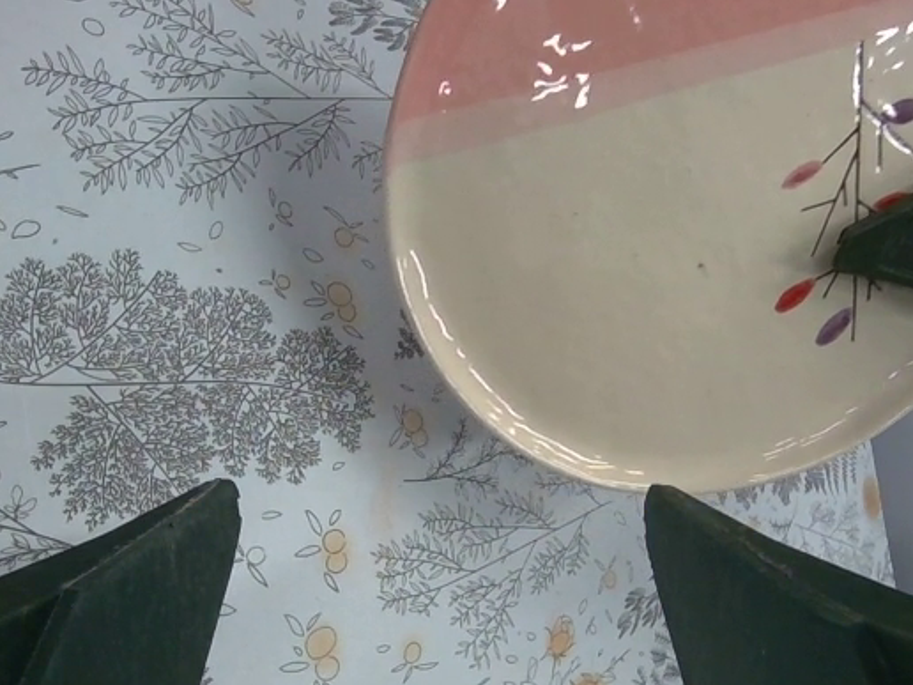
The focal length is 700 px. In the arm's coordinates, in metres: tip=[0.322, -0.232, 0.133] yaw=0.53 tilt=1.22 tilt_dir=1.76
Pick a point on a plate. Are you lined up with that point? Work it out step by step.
Plate: at (673, 234)
Going straight down, the gripper lands at: (217, 521)
Error right in the picture ≈ 0.091 m
Error up in the picture ≈ 0.090 m
Picture right, in the arm's axes = (cos(yaw), sin(yaw)) = (cos(0.53), sin(0.53)) = (0.863, 0.506)
Picture up, in the arm's axes = (-sin(yaw), cos(yaw)) = (-0.506, 0.863)
Move = error right · picture right + error up · picture up = 0.091 · (0.863, 0.506) + 0.090 · (-0.506, 0.863) = (0.033, 0.124) m
New position = tip + move = (0.322, -0.232) + (0.033, 0.124) = (0.355, -0.108) m
Length of the move = √(0.033² + 0.124²) = 0.128 m
Lined up (within 0.02 m)? 0.128 ≥ 0.02, so no
